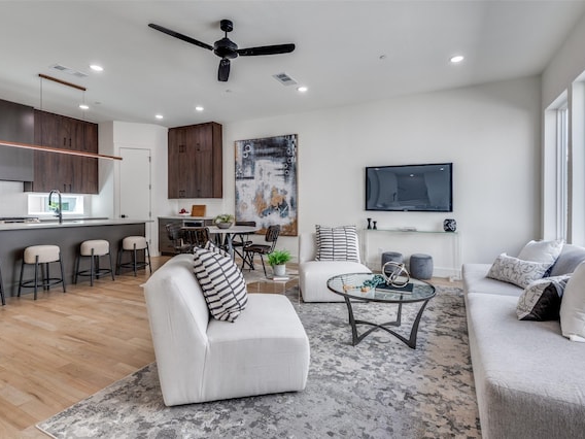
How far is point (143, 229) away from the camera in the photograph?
5753 millimetres

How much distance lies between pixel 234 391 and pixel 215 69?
12.6 feet

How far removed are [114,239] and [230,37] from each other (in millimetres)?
3640

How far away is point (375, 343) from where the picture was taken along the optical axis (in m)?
2.62

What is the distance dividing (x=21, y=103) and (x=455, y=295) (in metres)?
7.50

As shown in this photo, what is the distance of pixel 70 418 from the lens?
5.53 ft

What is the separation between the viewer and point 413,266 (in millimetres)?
4991

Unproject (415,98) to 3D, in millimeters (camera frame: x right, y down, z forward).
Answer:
(1974, -1945, 5263)

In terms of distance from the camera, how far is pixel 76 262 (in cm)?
471

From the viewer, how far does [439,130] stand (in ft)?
16.8

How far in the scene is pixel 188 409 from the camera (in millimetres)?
1760

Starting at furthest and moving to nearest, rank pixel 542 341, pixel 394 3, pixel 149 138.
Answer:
pixel 149 138 → pixel 394 3 → pixel 542 341

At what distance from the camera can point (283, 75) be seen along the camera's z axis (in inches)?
175

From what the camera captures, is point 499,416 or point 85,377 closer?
point 499,416

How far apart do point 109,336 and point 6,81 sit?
4317 mm

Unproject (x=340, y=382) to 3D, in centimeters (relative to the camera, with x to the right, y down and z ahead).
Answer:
(30, 102, 204)

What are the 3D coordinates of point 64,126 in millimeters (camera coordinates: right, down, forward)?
(-4535, -1850, 6361)

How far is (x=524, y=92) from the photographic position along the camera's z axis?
4.60 m

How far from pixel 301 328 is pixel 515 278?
7.09ft

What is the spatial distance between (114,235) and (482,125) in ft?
19.5

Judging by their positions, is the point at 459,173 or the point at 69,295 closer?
the point at 69,295

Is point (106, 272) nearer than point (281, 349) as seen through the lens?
No

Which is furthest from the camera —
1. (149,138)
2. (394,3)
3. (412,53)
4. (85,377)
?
(149,138)
